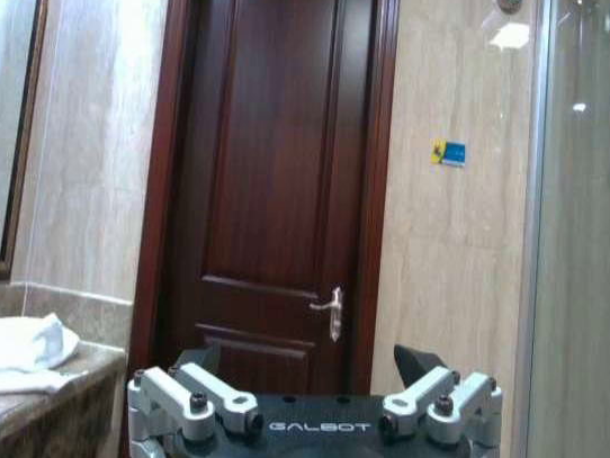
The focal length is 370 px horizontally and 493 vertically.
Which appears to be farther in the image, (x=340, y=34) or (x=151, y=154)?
(x=340, y=34)

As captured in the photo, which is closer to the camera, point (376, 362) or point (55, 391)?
point (55, 391)

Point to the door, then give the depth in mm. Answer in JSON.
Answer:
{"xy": [274, 172], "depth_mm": 1387}

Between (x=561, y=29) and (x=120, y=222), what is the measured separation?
63.17 inches

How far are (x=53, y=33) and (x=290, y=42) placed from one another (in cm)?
84.8

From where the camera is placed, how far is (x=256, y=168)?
1.384 metres

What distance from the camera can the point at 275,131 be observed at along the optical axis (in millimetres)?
1397

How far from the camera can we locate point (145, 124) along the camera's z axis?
1.272 metres

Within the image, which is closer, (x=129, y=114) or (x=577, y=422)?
(x=577, y=422)

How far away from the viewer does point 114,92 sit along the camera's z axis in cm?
126.9

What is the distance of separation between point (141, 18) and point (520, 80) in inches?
53.94

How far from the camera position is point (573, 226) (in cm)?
120.6

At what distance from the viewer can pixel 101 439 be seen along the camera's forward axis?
1136mm

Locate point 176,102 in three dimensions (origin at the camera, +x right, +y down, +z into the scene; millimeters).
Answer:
(-454, -331, 1267)

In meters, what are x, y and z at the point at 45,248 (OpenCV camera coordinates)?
(-0.891, 0.049, 1.213)

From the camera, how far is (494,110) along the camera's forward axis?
4.409ft

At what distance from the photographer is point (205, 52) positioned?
1.398 m

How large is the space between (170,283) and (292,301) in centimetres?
44.7
